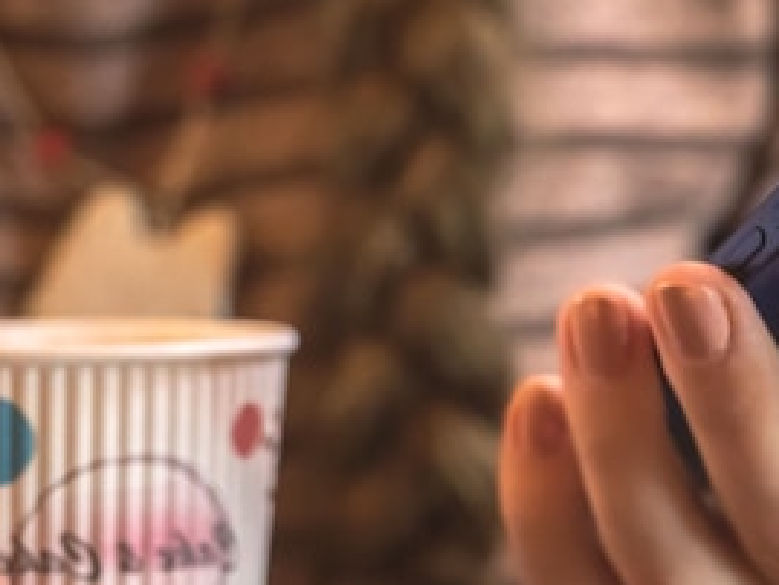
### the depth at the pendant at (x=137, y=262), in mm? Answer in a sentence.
Seen from the camera, the pendant at (x=137, y=262) lies at a depth of 751 millimeters.

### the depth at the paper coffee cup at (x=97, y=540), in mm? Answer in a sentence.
Seen from the camera, the paper coffee cup at (x=97, y=540) lies at a depth of 544 millimeters.

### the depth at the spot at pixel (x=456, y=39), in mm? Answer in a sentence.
Seen from the camera, the spot at pixel (x=456, y=39) lies at a depth of 743 millimeters.

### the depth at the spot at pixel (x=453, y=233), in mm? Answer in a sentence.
Seen from the camera, the spot at pixel (x=453, y=233) lies at a depth of 734 millimeters.

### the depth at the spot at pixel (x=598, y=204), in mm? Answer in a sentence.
Seen from the camera, the spot at pixel (x=598, y=204) lies at a depth of 794 millimeters.

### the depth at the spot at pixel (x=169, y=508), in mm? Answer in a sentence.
Seen from the camera, the spot at pixel (x=169, y=508) lies at a depth of 552 millimeters.

